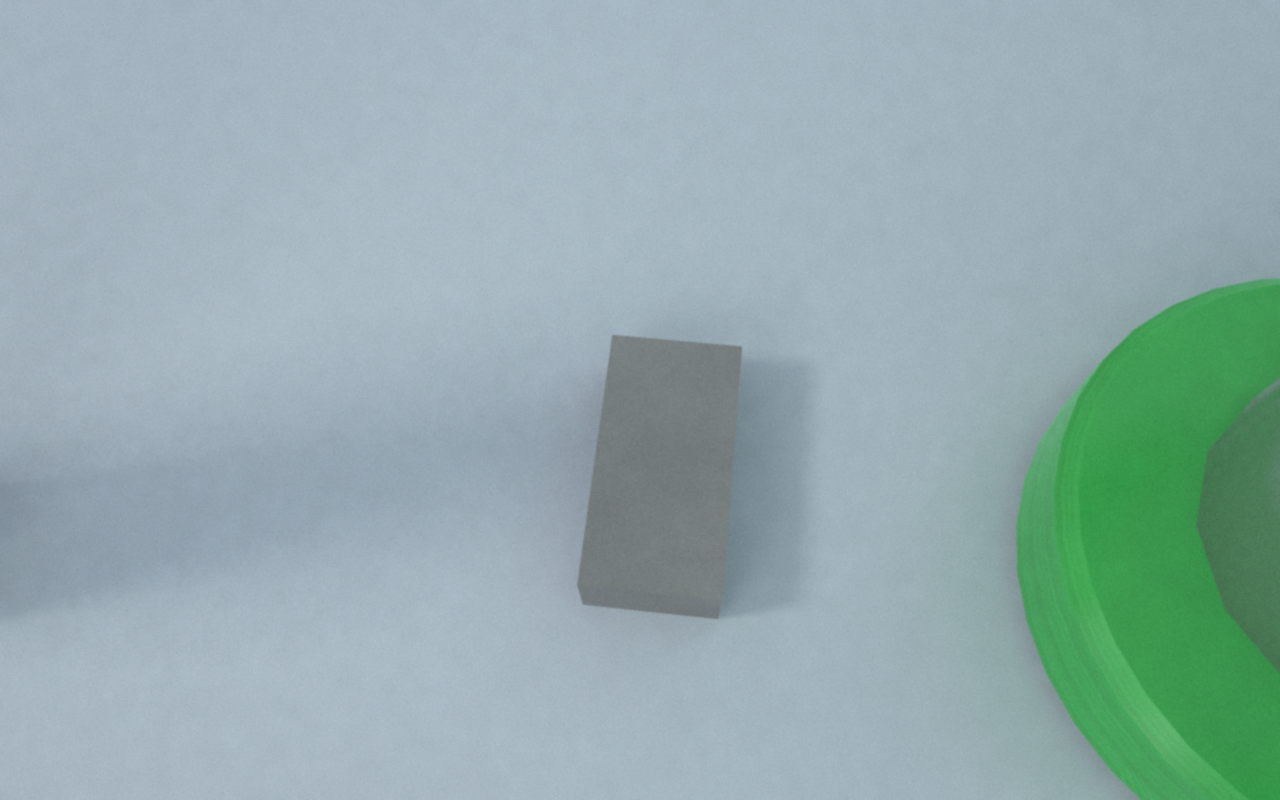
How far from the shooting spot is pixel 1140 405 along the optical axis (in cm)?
23.5

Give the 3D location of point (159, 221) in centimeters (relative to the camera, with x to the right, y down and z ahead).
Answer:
(-14.4, -5.3, 30.5)

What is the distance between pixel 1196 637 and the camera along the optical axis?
0.698 ft

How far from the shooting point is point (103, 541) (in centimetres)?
26.3

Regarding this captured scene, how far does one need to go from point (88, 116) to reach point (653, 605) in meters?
0.239

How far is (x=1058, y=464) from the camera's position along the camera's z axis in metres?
0.234

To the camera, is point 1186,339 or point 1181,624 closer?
point 1181,624

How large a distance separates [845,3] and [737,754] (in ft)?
0.786

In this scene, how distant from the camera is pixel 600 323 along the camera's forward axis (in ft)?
0.942

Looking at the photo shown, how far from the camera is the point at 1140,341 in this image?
0.243 meters

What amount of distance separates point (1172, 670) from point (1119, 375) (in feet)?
0.223

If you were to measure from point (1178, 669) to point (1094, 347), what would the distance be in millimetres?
101

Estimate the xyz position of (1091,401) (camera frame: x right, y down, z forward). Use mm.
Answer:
(105, 0, 237)

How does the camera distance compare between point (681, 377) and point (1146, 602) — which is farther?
point (681, 377)

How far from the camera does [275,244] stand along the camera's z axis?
301mm

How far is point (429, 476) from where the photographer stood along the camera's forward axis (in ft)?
0.882

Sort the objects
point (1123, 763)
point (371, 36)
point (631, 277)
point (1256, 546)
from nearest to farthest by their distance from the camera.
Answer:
point (1256, 546), point (1123, 763), point (631, 277), point (371, 36)
